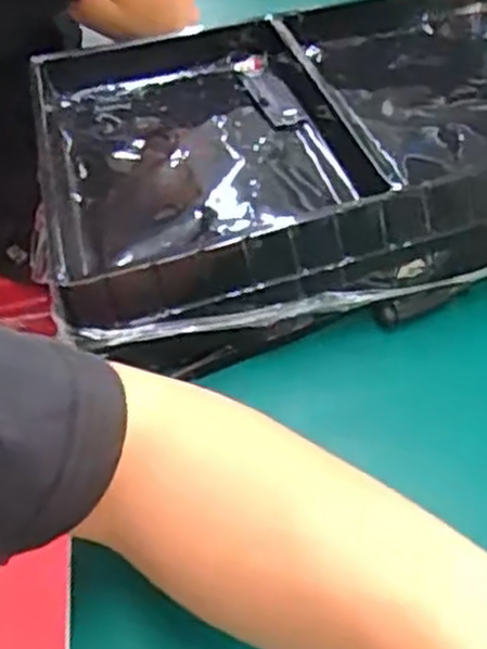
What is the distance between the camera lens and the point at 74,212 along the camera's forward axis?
0.51 m

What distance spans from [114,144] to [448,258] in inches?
10.01

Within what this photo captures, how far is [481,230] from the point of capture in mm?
455

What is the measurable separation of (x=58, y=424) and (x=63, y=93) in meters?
0.37

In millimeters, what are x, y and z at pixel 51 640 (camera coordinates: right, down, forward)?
(-141, 233, 656)

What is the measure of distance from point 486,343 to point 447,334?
23 millimetres

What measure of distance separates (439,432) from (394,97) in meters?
0.25

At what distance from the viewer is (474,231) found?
45.6 cm

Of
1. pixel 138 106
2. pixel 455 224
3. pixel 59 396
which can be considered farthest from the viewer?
pixel 138 106

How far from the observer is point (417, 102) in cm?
58.8

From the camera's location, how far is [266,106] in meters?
0.58

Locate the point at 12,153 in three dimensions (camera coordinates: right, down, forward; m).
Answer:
(-0.208, -0.155, 0.771)

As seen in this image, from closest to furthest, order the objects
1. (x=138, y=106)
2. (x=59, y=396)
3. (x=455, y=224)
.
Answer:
1. (x=59, y=396)
2. (x=455, y=224)
3. (x=138, y=106)

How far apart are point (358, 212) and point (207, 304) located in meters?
0.09

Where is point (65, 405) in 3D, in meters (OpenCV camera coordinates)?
(-0.065, 0.029, 0.317)

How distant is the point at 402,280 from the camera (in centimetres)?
46.2

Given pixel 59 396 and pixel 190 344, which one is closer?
pixel 59 396

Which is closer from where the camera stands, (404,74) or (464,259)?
(464,259)

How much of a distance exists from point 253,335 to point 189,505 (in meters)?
0.15

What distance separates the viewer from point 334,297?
1.498 ft

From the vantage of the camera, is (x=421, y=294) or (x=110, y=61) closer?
(x=421, y=294)

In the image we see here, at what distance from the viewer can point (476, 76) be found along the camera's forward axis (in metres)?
0.60

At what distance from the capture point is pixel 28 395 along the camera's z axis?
310 mm
